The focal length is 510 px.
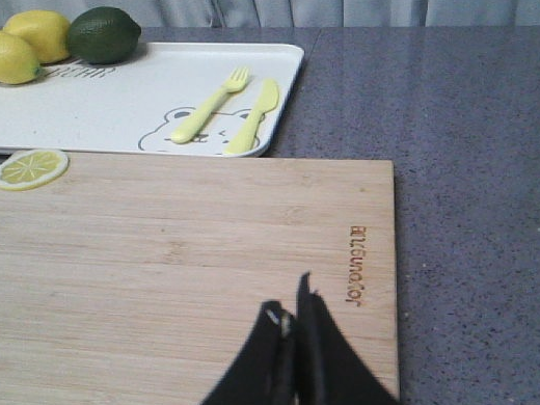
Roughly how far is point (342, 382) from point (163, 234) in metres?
0.287

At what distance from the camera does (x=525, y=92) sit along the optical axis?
51.4 cm

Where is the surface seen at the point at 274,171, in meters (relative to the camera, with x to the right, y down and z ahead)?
(0.004, -0.024, 0.403)

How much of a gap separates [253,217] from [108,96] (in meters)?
0.305

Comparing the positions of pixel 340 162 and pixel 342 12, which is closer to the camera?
pixel 340 162

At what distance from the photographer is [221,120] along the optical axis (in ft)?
1.667

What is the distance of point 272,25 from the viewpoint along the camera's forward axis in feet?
2.443

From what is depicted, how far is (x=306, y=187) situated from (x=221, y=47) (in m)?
0.342

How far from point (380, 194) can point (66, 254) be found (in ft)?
0.720

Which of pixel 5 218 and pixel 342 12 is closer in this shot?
pixel 5 218

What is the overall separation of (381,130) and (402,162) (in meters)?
0.058

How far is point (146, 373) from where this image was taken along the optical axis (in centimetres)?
26.6

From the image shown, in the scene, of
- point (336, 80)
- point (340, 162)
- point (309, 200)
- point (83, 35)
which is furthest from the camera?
point (83, 35)

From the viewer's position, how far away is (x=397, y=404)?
7.3cm

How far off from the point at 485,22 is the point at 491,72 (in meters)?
0.158

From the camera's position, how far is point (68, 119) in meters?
0.538

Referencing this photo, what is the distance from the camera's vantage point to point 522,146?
43.5 cm

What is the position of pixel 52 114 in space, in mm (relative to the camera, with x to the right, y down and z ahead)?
(-230, -93, 550)

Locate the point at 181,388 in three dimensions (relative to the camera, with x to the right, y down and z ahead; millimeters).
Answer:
(-44, 92, 256)

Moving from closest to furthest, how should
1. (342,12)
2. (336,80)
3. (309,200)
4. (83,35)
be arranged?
(309,200)
(336,80)
(83,35)
(342,12)

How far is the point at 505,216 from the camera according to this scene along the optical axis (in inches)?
14.34

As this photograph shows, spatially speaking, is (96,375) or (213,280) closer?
(96,375)

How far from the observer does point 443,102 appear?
0.514 meters
